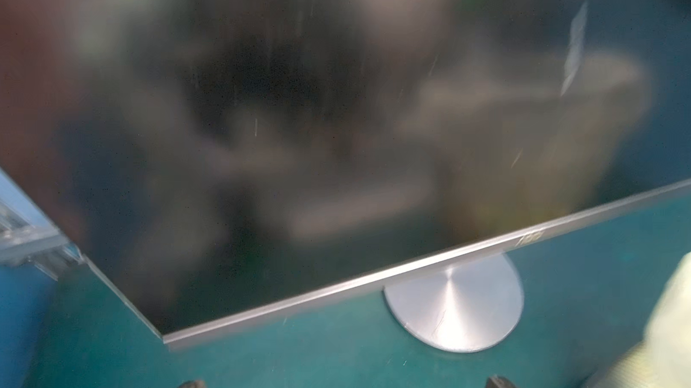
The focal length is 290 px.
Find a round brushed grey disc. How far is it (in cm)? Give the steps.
Position in the image: (459, 308)
Edge pixels: (405, 327), (521, 289)
Apparent size = sqrt((521 - 405)^2 + (327 - 289)^2) = 122 px
True size: about 17.2 cm
Distance = focal length * true size / apparent size = 290 * 17.2 / 122 = 40.9 cm
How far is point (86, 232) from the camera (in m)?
0.136
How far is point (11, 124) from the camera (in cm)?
10.1
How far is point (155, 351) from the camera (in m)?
0.397
